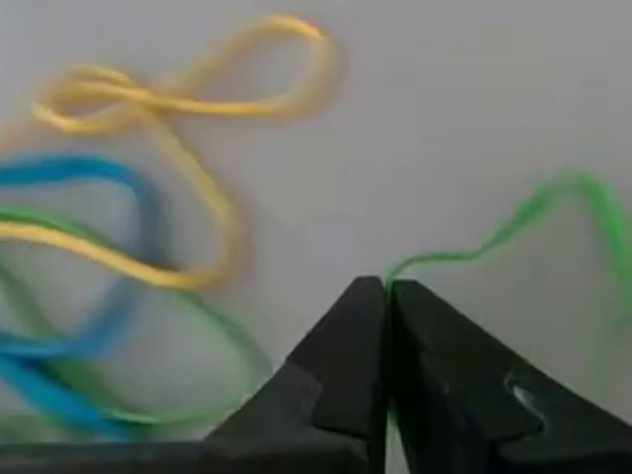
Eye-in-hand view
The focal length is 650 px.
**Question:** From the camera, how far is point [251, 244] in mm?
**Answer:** 149 millimetres

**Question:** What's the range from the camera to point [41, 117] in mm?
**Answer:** 163 millimetres

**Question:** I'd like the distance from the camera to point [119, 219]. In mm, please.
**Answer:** 154 millimetres

